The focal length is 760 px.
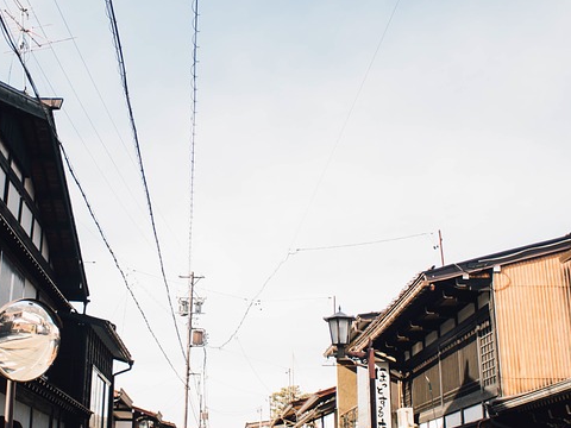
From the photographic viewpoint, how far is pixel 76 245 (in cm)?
2178

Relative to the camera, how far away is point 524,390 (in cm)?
1766

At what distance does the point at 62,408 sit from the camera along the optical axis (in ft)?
72.3

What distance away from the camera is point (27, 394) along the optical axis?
17.5 metres

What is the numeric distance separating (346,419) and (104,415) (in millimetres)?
10142

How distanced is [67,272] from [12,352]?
15722 mm

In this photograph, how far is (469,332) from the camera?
20464 mm

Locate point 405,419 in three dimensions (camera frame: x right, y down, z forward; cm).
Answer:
(393, 692, 2674)

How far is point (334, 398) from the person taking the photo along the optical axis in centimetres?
3797

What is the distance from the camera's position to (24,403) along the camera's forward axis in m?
17.7

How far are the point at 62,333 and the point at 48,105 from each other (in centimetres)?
1046

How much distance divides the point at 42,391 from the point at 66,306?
535cm

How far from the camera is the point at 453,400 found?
834 inches

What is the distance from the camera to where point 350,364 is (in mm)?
29045

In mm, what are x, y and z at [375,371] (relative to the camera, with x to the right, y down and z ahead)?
(2132, 3868, 19349)

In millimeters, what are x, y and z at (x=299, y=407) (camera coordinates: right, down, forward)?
(635, 12015, 48533)
